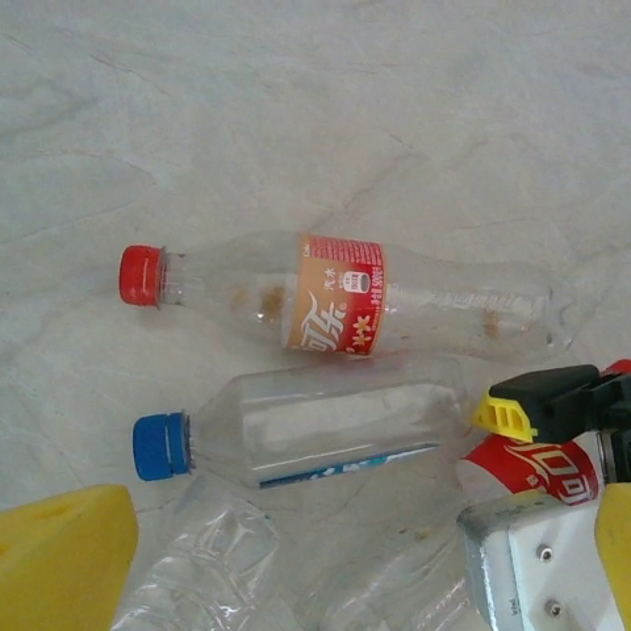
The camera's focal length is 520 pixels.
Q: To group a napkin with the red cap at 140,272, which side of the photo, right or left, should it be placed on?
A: left
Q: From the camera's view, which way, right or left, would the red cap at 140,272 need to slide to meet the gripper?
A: right
